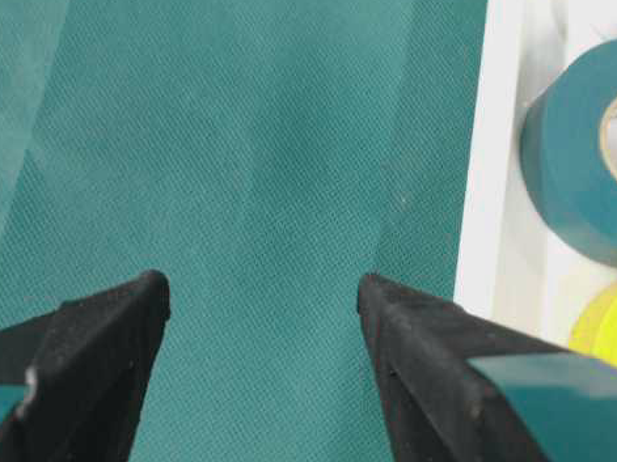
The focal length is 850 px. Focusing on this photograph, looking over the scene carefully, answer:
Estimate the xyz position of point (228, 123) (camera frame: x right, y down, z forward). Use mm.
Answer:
(-25, -34, 267)

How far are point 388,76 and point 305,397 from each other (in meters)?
0.107

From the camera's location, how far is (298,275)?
25.7cm

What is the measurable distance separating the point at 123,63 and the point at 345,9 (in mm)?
74

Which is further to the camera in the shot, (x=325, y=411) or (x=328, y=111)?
(x=328, y=111)

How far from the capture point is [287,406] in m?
0.246

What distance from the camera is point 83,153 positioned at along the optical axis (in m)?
0.257

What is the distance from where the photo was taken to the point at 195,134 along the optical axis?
0.264 metres

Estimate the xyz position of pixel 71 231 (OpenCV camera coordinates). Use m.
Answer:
(-0.070, 0.000, 0.250)

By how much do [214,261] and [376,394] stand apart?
0.205 ft

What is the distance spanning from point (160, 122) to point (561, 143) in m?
0.121

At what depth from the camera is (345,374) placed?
0.251 metres

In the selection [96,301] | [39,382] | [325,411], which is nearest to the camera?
[39,382]

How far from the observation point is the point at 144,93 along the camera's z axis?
265 mm

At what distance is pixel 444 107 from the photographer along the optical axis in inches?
10.98

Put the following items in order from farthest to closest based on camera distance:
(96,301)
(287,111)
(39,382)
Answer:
(287,111) → (96,301) → (39,382)

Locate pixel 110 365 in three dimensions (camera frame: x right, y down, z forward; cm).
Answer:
(-2.8, 1.9, 11.7)

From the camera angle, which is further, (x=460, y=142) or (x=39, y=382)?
(x=460, y=142)

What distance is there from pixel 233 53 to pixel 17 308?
104 millimetres

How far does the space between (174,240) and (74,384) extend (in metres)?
0.155

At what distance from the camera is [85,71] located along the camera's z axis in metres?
0.265

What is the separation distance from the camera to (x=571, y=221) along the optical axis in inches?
9.88
